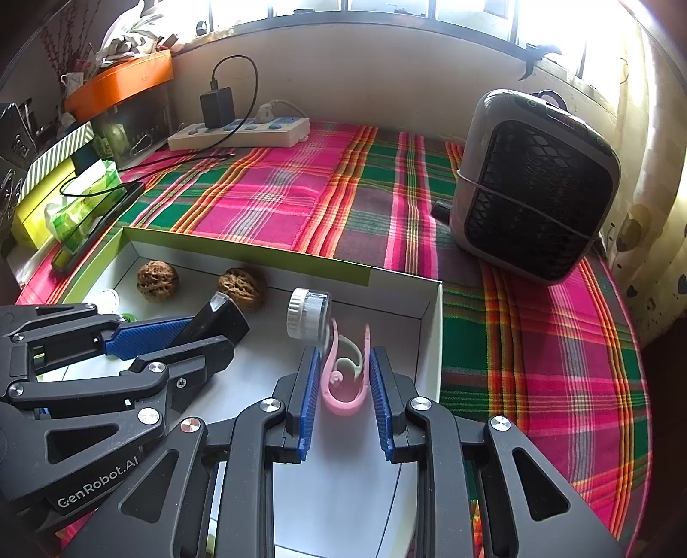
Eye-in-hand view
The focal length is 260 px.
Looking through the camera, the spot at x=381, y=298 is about 14.6 cm away.
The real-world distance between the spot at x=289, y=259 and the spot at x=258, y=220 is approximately 9.2 cm.
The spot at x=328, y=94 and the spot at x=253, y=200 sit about 28.9 cm from each other.
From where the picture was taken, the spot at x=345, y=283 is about 14.3 cm away.
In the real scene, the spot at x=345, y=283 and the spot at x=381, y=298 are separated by 2.2 cm, point to point.
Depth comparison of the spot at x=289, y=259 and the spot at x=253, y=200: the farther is the spot at x=253, y=200.
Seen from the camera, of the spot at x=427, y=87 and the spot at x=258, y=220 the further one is the spot at x=427, y=87.
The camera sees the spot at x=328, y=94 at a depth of 36.6 cm.
